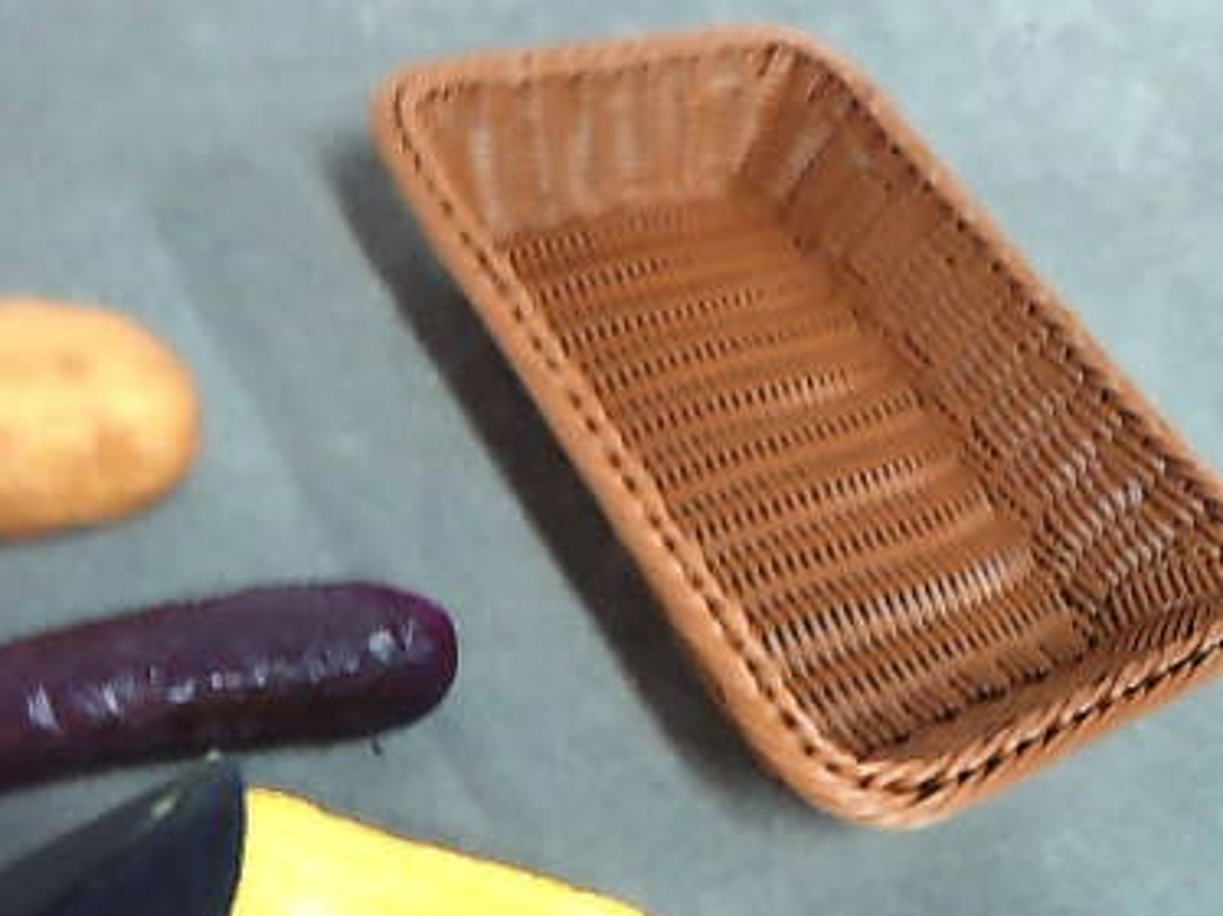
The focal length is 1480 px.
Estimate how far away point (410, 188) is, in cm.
45.6
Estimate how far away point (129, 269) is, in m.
0.478
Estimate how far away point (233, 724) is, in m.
0.364
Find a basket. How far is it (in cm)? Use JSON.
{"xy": [917, 528], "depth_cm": 50.4}
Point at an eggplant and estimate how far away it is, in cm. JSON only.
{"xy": [309, 659], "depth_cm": 37.1}
